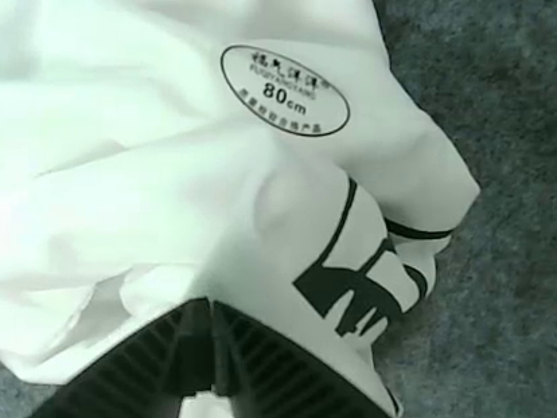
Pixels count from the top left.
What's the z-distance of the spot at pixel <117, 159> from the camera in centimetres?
Estimated at 13 centimeters.
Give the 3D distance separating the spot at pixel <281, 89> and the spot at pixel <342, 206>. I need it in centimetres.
Estimated: 3 centimeters.
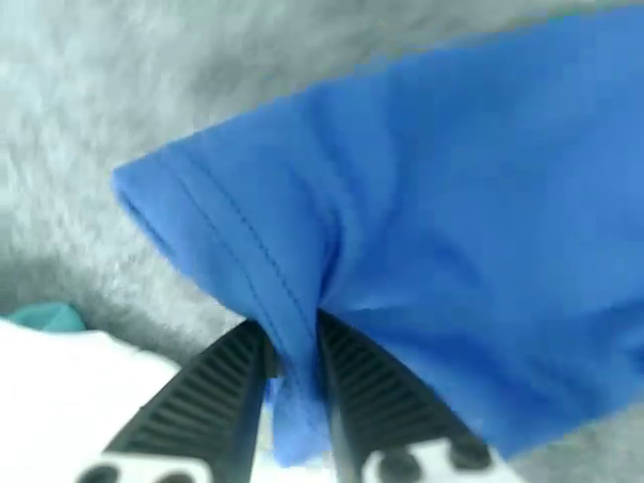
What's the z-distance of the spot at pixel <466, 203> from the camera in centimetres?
Estimated at 16 centimeters.
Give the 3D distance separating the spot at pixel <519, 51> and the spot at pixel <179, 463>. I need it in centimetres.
Estimated: 14 centimeters.
